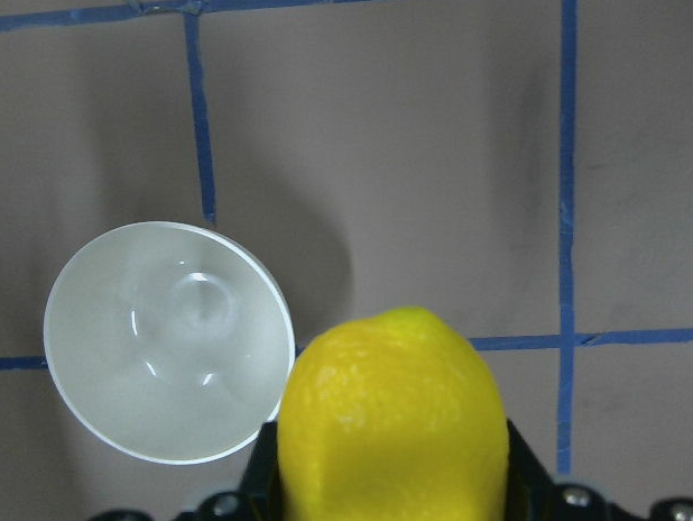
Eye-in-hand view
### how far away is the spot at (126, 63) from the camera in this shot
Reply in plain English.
Maybe 34.5 centimetres.

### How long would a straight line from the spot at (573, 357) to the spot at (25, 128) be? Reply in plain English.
41.3 centimetres or so.

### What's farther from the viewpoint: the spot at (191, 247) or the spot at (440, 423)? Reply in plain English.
the spot at (191, 247)

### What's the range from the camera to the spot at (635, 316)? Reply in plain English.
36.1 centimetres from the camera.

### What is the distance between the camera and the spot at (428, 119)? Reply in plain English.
I'd say 34.3 centimetres.

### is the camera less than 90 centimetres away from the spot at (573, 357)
yes

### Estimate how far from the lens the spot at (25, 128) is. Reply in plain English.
About 35.7 centimetres from the camera.

